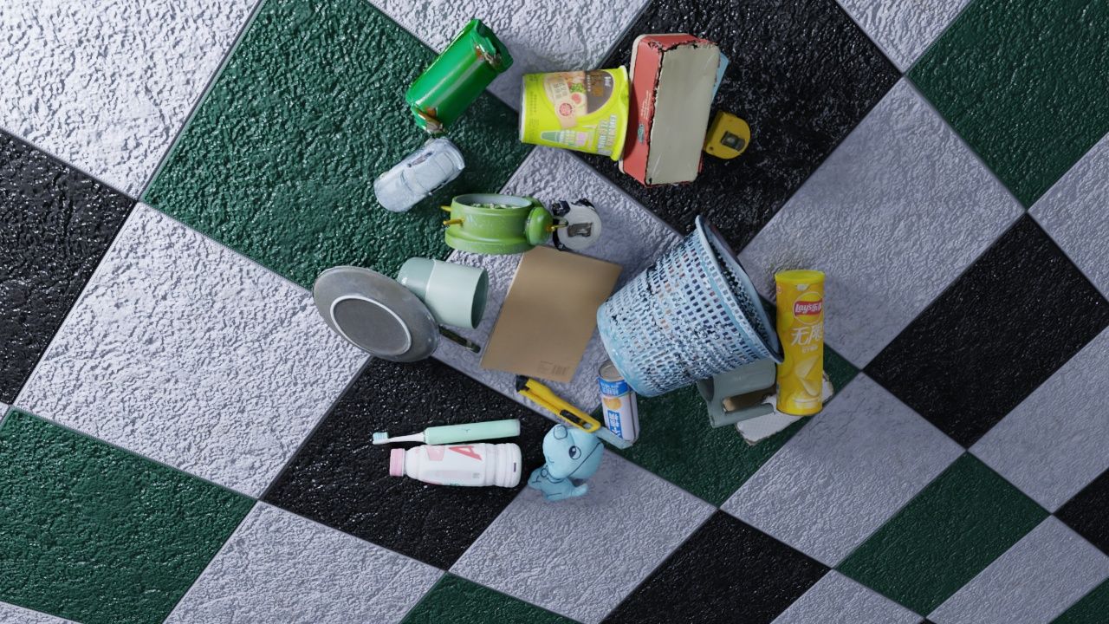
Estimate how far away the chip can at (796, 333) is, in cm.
119.8
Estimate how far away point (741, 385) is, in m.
1.19
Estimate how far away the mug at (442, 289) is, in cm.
105.4
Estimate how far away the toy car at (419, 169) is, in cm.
99.1
